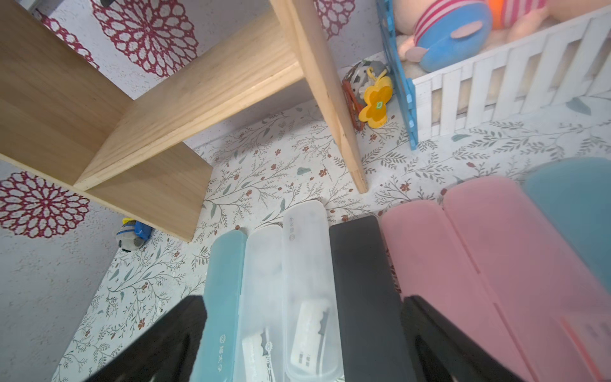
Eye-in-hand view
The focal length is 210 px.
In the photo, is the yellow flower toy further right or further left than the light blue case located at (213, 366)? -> right
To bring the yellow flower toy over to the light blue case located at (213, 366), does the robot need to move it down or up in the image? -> down
